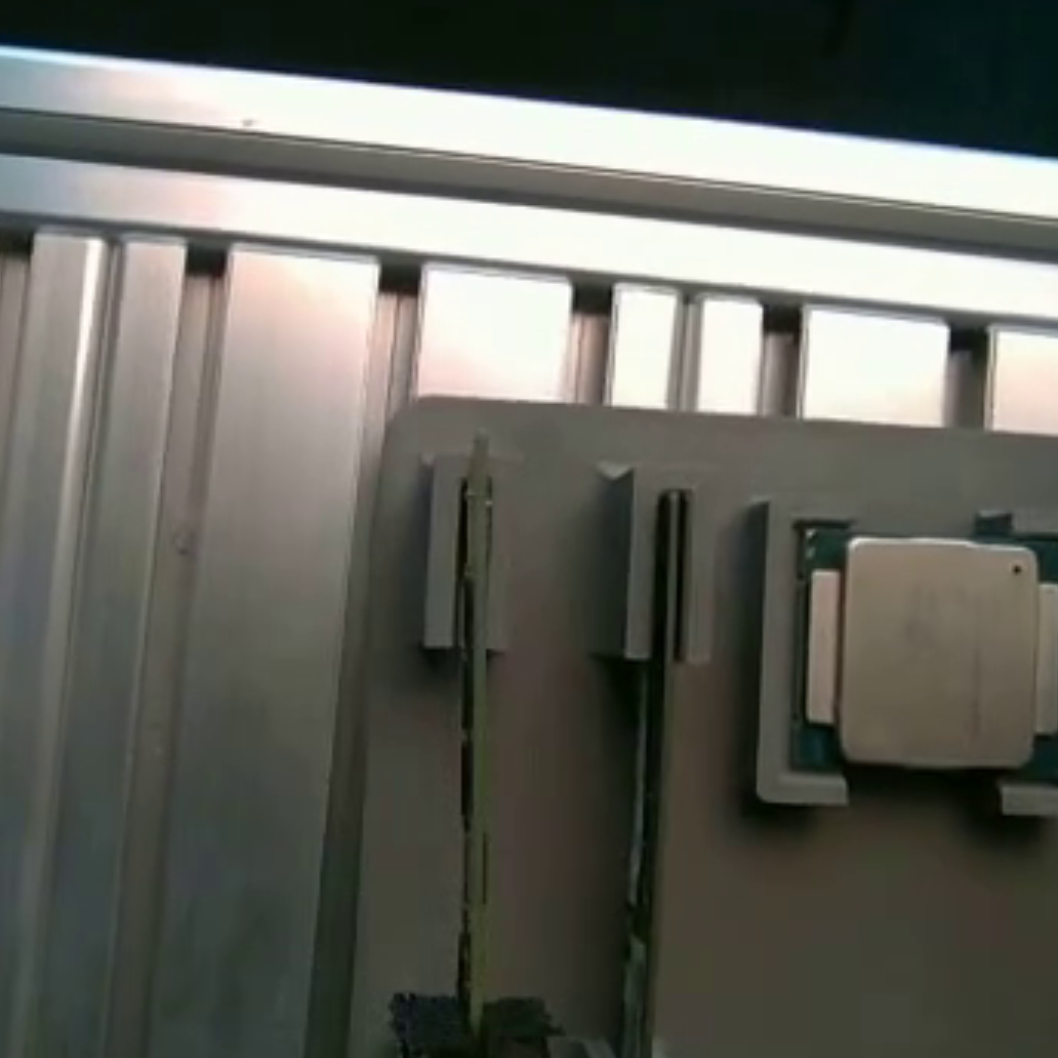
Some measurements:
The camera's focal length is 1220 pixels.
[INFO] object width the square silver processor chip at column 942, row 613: 39 mm
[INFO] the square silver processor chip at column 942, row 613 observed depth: 226 mm
